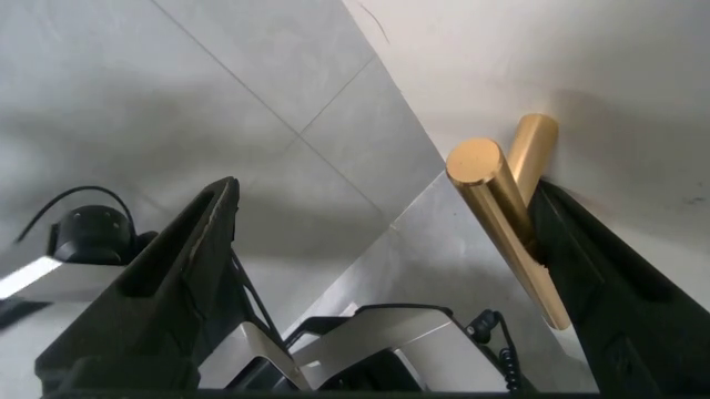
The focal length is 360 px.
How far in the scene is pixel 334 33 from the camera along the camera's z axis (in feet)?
2.42

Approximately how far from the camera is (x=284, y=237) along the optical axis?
3.168 feet

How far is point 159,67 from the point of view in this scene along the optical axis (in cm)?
63.3

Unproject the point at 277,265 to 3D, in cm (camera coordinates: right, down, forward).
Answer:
(-20.8, 18.4, 100.6)

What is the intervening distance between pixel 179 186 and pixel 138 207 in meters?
0.09

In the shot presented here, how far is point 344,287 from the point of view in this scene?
3.593 ft

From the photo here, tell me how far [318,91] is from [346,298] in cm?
60.4

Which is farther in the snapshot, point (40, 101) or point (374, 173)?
point (374, 173)

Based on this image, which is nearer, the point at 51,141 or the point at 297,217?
the point at 51,141

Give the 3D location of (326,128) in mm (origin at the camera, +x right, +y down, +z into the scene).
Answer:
(-60, -162, 830)

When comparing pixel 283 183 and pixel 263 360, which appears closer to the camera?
pixel 263 360

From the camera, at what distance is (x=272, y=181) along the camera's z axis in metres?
0.85

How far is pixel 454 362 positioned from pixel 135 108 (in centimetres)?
72.9

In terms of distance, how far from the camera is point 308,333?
30.45 inches

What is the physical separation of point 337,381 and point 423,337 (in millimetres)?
177

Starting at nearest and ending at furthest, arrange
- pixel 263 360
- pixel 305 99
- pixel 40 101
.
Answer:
pixel 263 360 < pixel 40 101 < pixel 305 99

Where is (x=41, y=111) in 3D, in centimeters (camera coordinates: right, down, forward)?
(-50.7, -14.3, 58.7)

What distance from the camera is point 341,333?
72.2cm

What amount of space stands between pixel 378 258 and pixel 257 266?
1.103ft

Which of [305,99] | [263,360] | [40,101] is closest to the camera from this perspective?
[263,360]

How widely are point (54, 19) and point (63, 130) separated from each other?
0.17 meters

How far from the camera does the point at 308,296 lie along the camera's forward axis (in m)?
1.13

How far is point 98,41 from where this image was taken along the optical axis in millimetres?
577
